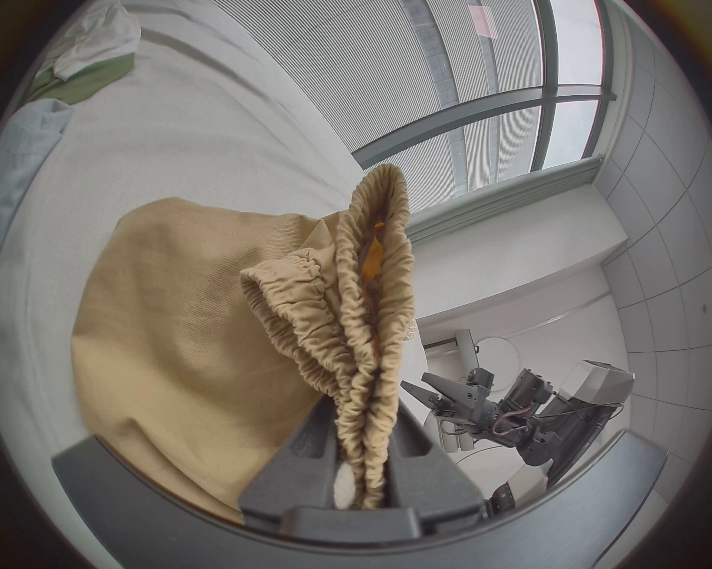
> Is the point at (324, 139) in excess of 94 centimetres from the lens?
no
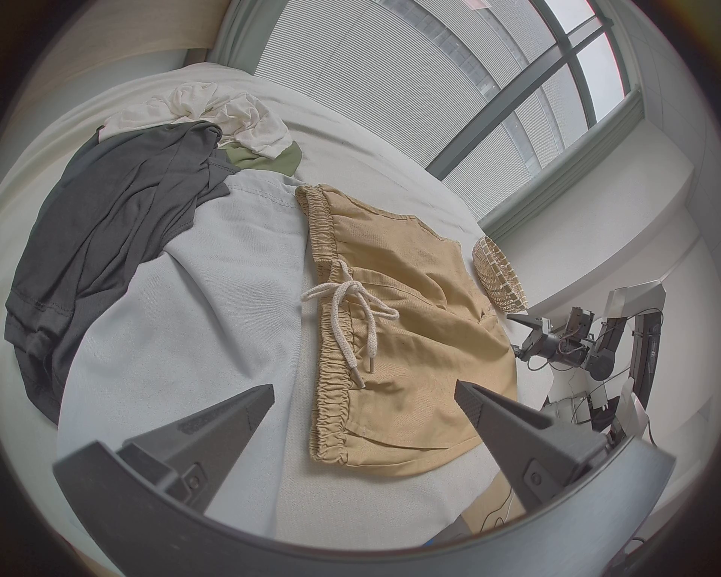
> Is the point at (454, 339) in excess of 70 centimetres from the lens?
no
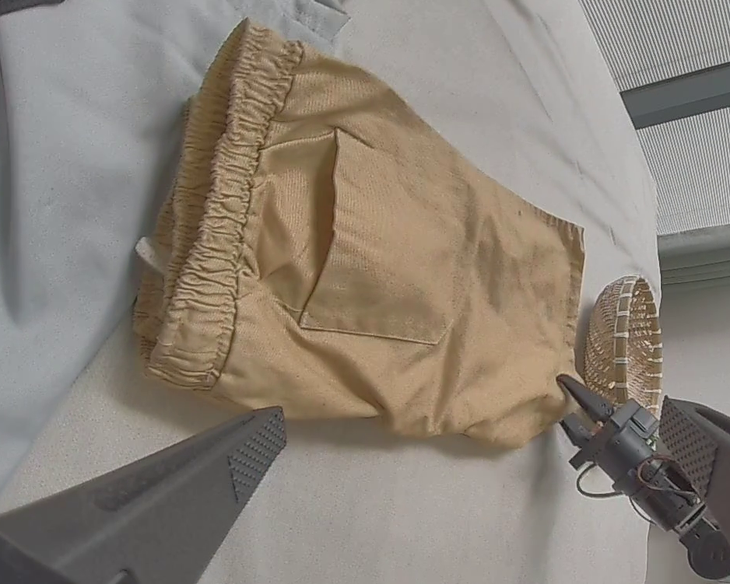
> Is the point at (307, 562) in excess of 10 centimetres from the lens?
yes
